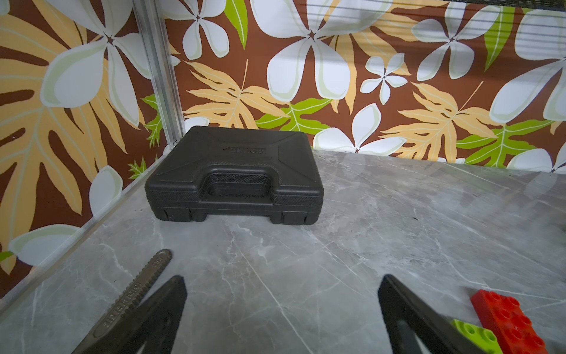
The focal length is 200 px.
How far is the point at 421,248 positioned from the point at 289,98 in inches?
14.64

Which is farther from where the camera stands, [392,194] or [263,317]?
[392,194]

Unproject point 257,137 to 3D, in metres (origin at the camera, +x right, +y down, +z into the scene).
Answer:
(-0.043, -0.063, 0.356)

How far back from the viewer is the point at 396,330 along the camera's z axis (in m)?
0.084

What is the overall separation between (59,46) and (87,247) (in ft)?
0.807

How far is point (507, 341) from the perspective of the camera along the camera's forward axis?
184 mm

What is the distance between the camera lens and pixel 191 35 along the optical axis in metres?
0.416

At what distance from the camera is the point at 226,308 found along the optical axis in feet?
0.654

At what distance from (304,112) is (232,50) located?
0.203m

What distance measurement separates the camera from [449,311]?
0.214 metres

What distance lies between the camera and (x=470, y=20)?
0.370 m

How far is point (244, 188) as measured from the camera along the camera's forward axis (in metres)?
0.290

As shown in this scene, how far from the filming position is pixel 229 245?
0.256 m

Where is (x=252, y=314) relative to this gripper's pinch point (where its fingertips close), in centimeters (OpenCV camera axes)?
(-2.9, 7.9, 10.2)

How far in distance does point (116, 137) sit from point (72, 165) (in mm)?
87

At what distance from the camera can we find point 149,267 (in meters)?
0.218

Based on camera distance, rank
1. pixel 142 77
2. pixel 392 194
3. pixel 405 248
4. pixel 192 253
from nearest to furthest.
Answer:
pixel 192 253 < pixel 405 248 < pixel 392 194 < pixel 142 77

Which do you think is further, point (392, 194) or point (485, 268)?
point (392, 194)

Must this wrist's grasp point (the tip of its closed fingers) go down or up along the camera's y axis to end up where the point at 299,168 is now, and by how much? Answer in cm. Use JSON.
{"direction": "up", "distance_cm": 5.8}

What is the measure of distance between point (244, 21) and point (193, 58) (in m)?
0.136

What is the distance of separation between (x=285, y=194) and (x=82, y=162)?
0.315 m

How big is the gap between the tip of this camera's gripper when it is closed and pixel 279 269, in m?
0.151

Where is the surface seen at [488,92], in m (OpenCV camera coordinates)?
(0.451, -0.168, 0.431)

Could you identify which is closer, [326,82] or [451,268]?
[451,268]

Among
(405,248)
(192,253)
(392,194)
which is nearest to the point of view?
(192,253)

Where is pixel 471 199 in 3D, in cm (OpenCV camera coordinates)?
(35.4, 4.3, 37.0)

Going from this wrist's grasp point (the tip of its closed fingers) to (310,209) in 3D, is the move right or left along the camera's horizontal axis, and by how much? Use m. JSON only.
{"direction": "right", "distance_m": 0.038}
